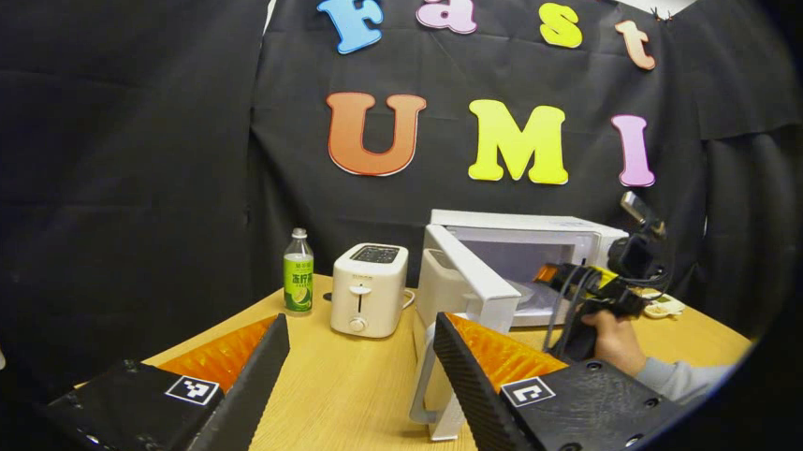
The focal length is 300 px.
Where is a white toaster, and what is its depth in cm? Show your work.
Location: (370, 268)
Edges: (333, 287), (404, 293)
Size in the image = sqrt((404 - 333)^2 + (293 - 287)^2) = 71 px
Physical size ≈ 12.2 cm
Depth = focal length * physical size / size in the image = 300 * 12.2 / 71 = 51.5 cm
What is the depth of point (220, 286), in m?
0.818
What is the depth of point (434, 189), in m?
0.870
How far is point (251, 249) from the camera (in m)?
0.932
